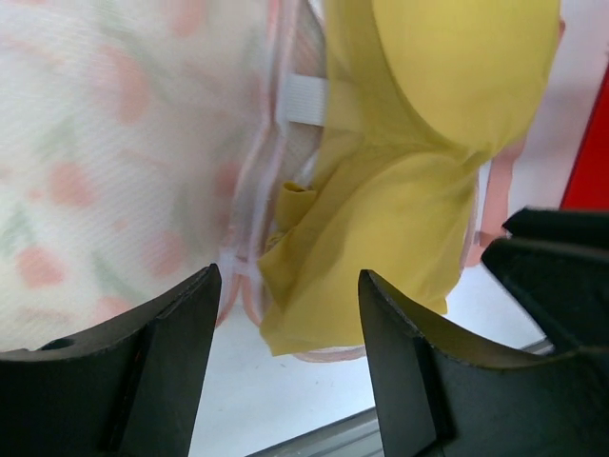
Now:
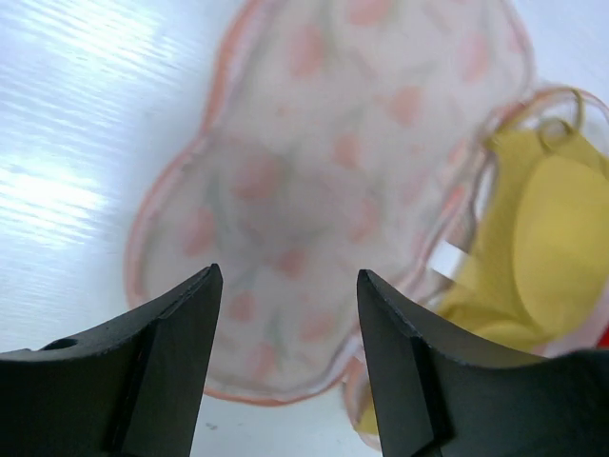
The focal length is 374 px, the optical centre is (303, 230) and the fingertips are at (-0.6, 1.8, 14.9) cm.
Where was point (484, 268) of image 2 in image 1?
[361, 93]
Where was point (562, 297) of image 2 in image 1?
[487, 95]
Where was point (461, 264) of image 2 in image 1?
[325, 98]
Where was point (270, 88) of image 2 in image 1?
out of view
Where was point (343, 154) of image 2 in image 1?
out of view
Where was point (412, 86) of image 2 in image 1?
out of view
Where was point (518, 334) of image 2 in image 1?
[431, 166]
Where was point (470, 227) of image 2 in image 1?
[318, 37]
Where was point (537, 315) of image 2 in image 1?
[455, 132]
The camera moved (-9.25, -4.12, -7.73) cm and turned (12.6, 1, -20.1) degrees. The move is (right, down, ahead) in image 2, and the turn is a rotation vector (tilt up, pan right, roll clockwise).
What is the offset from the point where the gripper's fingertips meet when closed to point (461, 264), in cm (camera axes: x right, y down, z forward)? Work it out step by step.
In image 1: (325, 98)
Lens distortion: small
Without the rotation = (325, 98) rotated by (-12.6, -1, 20.1) degrees = (346, 197)
Parallax in x = 346 − 461 = -115 px
Pixels from centre = 346 − 303 = 43 px
Depth = (focal length × move right − pixels from centre × move ahead) / parallax = (374 × (-9.25) − 43 × (-7.73)) / (-115) = (-3459.5 − (-332.39)) / (-115) = -3127.11 / (-115) = 27.2 cm
Right of the camera = (x − centre x) × depth / focal length = (461 − 303) × 27.2 / 374 = 11.5 cm
Down from the camera = (y − centre y) × depth / focal length = (264 − 230) × 27.2 / 374 = 2.5 cm
From the fingertips = (right, down, depth) − fingertips = (11.5, 2.5, 27.2) − (-0.6, 1.8, 14.9) = (12.1, 0.7, 12.3) cm
Would closing now pinch that exact spot? no
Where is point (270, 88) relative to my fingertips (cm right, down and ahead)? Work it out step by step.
In image 1: out of view, so can't triangulate
Depth by eye ≈ 20.5 cm
Right of the camera = (x − centre x) × depth / focal length = (270 − 303) × 20.5 / 374 = -1.8 cm
Down from the camera = (y − centre y) × depth / focal length = (88 − 230) × 20.5 / 374 = -7.8 cm
From the fingertips = (right, down, depth) − fingertips = (-1.8, -7.8, 20.5) − (-0.6, 1.8, 14.9) = (-1.2, -9.6, 5.6) cm
Would closing now pinch that exact spot? no
